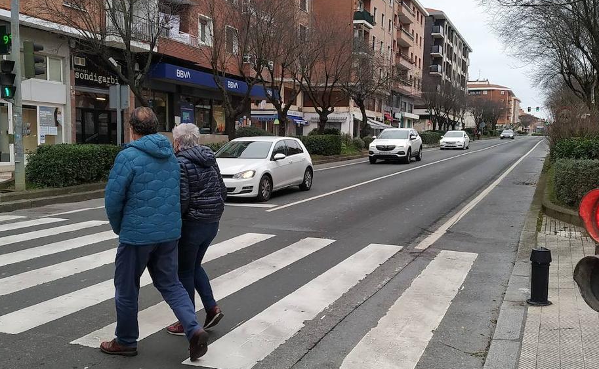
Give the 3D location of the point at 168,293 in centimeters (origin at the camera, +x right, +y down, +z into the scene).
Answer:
(-94, 78, 372)

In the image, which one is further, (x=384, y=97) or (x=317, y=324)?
(x=384, y=97)

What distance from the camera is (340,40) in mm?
26841

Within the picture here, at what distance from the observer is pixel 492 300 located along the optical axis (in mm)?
5255

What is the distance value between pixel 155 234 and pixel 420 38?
72.9m

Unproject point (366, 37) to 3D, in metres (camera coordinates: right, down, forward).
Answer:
(5.95, -13.11, 45.81)

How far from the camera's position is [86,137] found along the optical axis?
2161 centimetres

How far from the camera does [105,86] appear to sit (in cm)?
2220

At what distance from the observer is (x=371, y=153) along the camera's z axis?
24.7 m

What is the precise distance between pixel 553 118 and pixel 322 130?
38.3ft

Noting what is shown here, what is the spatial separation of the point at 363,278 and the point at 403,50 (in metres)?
60.9

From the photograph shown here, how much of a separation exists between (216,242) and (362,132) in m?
32.9

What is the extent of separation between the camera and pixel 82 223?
29.2 ft

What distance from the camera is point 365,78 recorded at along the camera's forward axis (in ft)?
96.5

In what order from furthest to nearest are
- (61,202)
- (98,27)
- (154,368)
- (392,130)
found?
1. (392,130)
2. (98,27)
3. (61,202)
4. (154,368)

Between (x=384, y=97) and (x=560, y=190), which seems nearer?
(x=560, y=190)

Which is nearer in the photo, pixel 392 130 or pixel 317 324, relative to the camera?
pixel 317 324

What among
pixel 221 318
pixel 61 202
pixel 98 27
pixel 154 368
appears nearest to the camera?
pixel 154 368

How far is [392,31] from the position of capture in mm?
56544

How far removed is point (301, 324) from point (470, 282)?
2324 millimetres

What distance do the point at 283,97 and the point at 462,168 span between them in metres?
21.9

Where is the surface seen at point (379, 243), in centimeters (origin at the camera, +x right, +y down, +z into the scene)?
(119, 87, 780)

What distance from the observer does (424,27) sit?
2929 inches
